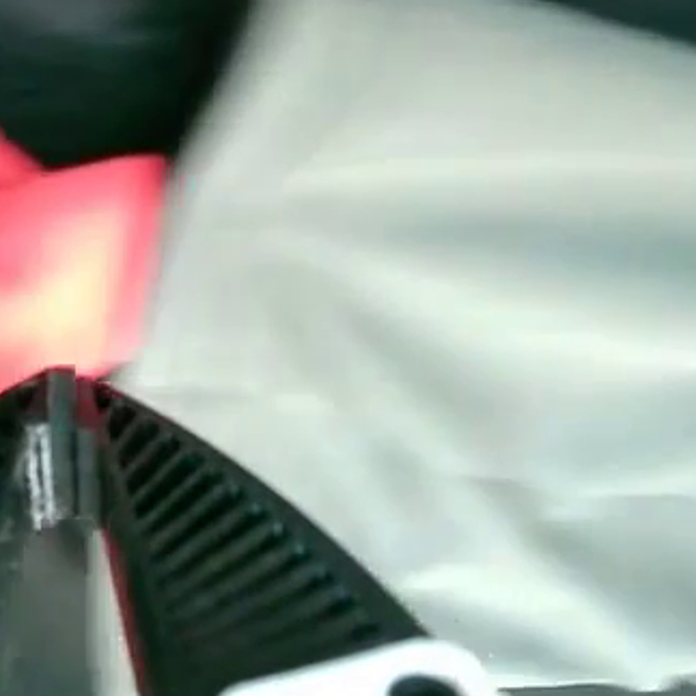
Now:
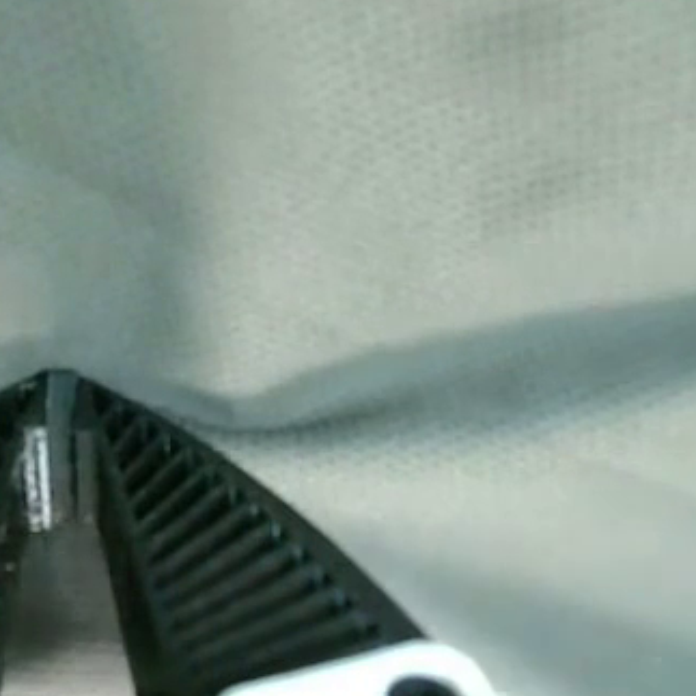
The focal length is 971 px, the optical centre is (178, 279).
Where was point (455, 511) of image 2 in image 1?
[687, 455]
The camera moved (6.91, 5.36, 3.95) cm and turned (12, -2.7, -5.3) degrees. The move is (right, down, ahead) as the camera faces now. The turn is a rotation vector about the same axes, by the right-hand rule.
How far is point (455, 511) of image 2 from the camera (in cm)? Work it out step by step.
Match in image 1: (687, 455)
Lens distortion: small
Corrected for the turn = (687, 455) rotated by (-12, 2.7, 5.3) degrees = (755, 739)
Parallax in x = 755 - 455 = 300 px
Pixels from centre = 755 - 178 = 577 px
Depth = (focal length * move right - pixels from centre * move ahead) / parallax = (971 * 6.91 - 577 * 3.95) / 300 = (6709.61 - 2279.15) / 300 = 4430.46 / 300 = 14.8 cm
